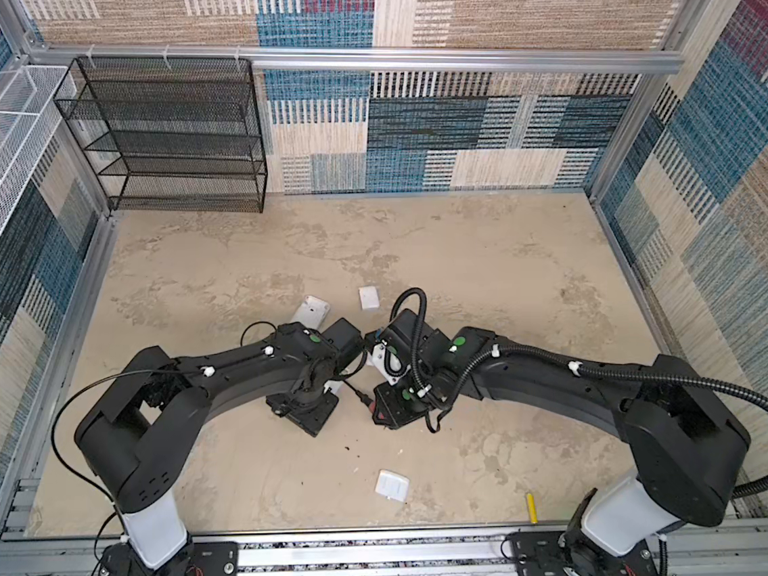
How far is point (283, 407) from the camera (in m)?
0.797
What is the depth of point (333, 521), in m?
0.794
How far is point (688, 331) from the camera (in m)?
0.976
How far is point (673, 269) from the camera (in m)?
1.006
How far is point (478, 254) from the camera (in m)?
1.125
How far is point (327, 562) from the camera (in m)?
0.766
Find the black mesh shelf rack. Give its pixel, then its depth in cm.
(161, 135), 112.5 cm
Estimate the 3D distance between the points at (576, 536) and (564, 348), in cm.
38.6
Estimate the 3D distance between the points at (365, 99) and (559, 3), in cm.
39.6
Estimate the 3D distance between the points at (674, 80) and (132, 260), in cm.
116.0
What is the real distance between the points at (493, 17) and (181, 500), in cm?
98.9
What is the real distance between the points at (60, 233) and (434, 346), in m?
0.826
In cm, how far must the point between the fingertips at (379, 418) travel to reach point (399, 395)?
11.4
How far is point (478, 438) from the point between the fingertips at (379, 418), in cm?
17.7
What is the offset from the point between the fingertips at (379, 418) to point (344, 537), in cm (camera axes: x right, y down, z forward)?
-6.0, 16.1, -6.3
